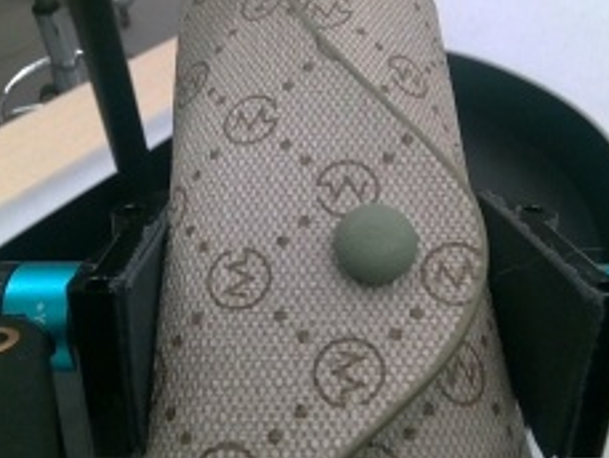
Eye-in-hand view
Question: Looking at this photo, what's the depth of the spot at pixel column 456, row 232?
Answer: 3.5 inches.

Question: Looking at this photo, what's the depth of the folded beige fabric pouch near column 317, row 272?
Answer: 3.3 inches.

Question: Looking at this photo, what's the depth of the black oval tray near column 565, row 139?
Answer: 9.3 inches.

Question: Looking at this photo, what's the depth of the spot at pixel column 514, row 179?
Answer: 9.6 inches.

